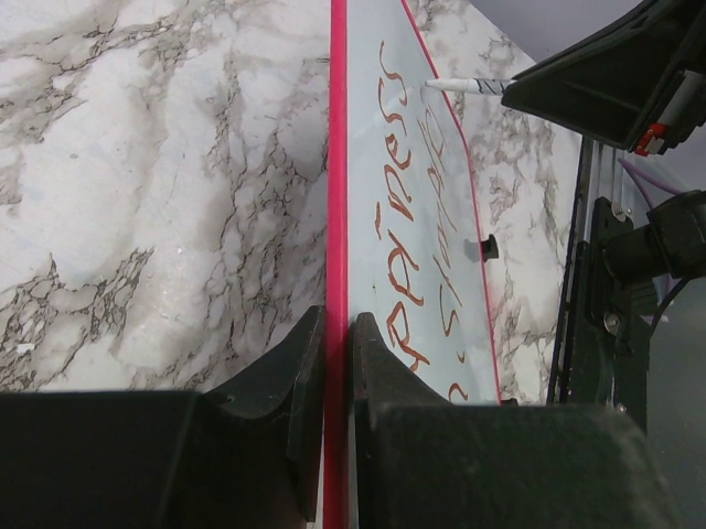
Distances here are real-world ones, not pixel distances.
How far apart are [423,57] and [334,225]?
231 millimetres

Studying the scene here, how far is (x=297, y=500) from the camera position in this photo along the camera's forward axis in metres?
0.085

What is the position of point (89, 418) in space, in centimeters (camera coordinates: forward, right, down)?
(3.3, -2.0, 1.1)

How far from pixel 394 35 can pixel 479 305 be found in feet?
0.692

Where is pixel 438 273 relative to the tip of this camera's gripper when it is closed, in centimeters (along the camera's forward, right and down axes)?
(10.6, 5.5, -1.6)

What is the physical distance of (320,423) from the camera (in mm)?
123

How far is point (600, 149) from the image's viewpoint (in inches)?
25.54

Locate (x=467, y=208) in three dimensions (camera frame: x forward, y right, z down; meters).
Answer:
(0.381, 0.098, -0.054)

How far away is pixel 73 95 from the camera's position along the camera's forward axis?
305 millimetres

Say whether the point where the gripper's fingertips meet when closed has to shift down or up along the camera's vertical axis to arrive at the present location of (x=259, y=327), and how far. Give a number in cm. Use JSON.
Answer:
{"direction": "down", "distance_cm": 2.4}

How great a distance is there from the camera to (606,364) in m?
0.486

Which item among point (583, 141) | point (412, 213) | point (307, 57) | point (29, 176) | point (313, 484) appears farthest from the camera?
point (583, 141)

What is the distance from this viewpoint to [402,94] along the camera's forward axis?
25.4 cm

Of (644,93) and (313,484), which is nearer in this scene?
(313,484)

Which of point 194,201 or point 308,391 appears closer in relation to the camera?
point 308,391

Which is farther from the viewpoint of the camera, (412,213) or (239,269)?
(239,269)

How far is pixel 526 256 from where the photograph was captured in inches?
19.14

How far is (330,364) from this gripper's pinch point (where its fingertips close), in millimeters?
22

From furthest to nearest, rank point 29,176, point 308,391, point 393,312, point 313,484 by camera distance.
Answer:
point 29,176, point 393,312, point 313,484, point 308,391

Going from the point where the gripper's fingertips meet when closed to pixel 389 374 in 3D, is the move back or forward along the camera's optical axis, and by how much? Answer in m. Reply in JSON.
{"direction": "back", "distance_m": 0.059}

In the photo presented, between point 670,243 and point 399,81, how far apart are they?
0.382 m

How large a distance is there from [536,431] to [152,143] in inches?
13.77

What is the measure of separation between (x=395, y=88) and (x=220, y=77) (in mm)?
199

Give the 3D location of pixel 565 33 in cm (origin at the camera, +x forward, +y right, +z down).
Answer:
(63.4, 31.1, -35.1)

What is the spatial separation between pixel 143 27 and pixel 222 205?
167 mm

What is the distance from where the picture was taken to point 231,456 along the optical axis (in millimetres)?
48

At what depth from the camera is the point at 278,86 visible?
0.396 meters
